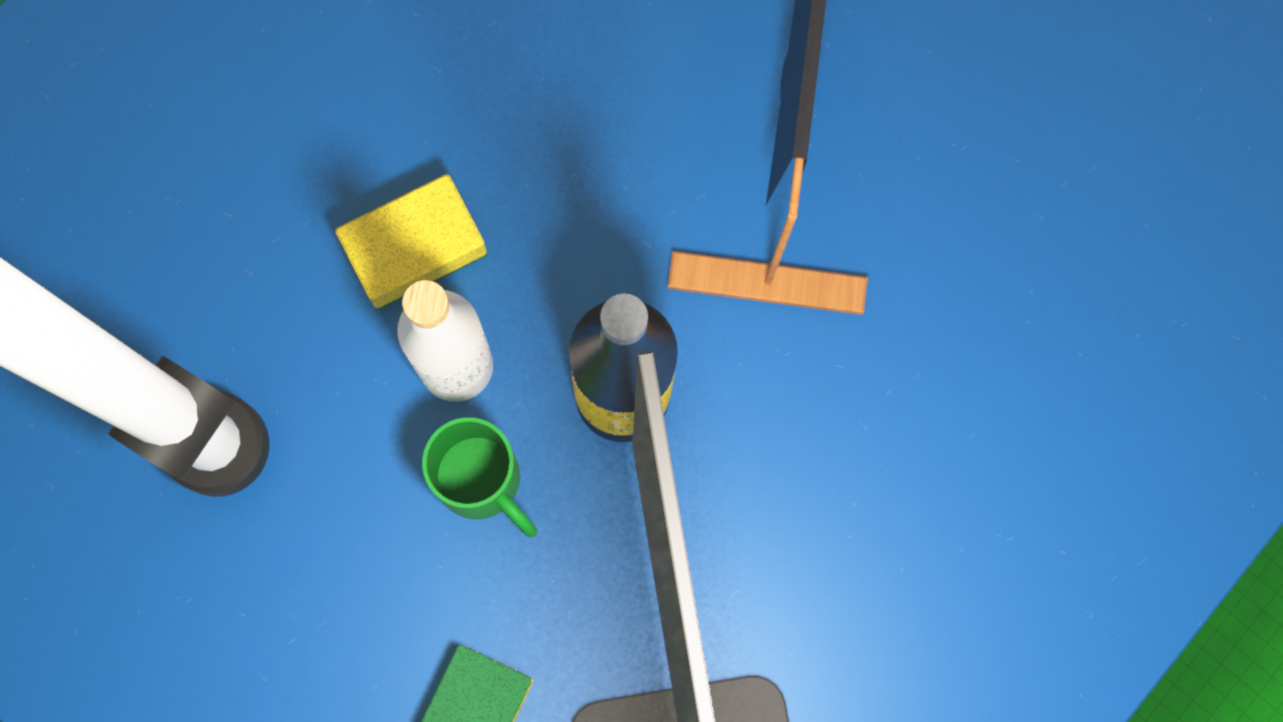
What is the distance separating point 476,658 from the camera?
1.318 metres

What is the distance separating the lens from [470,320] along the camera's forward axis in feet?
4.090

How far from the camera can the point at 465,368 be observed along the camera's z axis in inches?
50.34

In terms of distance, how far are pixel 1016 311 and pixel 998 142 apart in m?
0.144

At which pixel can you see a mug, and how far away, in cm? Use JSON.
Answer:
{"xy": [475, 472], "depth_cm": 137.6}

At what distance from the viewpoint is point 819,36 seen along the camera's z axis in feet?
4.022

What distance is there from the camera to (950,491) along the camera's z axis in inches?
54.42

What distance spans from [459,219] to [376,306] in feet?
0.322

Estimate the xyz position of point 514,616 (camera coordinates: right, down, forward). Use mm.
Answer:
(-100, 201, 1359)

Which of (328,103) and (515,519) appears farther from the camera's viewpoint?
(328,103)

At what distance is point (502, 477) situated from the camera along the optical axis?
4.511ft

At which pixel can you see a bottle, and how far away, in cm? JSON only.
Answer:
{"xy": [617, 361], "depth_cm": 115.9}

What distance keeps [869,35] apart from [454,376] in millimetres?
468

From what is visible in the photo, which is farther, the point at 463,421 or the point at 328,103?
the point at 328,103

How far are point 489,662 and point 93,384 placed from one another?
431mm

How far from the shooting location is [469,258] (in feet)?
4.572

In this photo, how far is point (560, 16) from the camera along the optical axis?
4.765ft

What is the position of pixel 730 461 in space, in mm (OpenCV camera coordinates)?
(72, 80, 1384)
